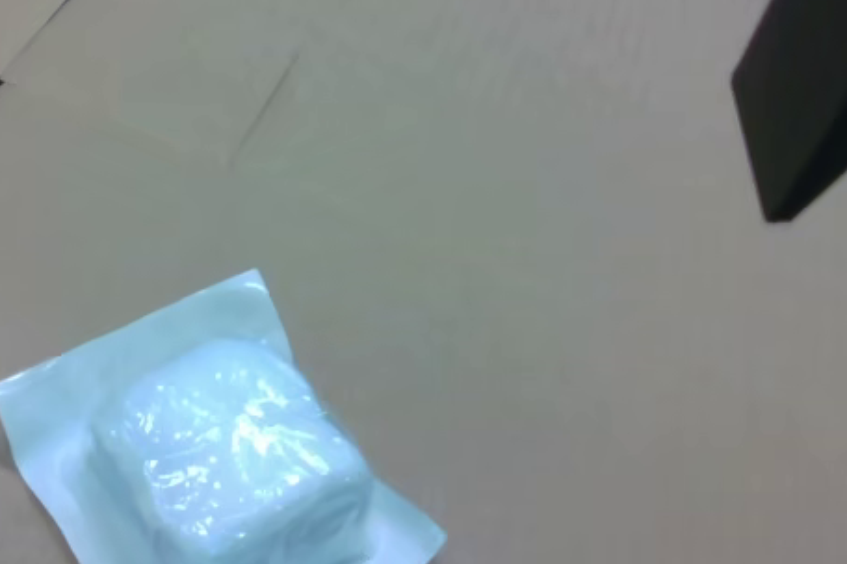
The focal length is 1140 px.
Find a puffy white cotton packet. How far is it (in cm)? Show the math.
Pixel: (227, 522)
Edge pixels: (79, 559), (323, 410)
Size in pixels = sqrt((323 - 79)^2 + (559 - 410)^2) = 286 px
Physical size ≈ 6.0 cm
Depth = focal length * physical size / size in pixels = 1140 * 6.0 / 286 = 23.9 cm
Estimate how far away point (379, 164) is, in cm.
35.0
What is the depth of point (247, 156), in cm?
33.9
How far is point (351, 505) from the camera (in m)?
0.24
